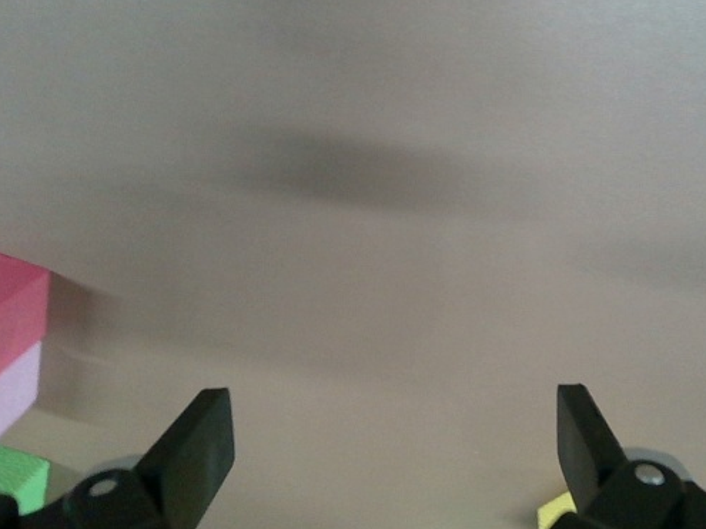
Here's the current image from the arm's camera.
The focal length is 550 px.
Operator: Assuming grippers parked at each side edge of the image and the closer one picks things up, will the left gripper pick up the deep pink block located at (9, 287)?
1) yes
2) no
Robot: 1
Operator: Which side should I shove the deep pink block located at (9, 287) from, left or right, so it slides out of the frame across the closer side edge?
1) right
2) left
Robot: 1
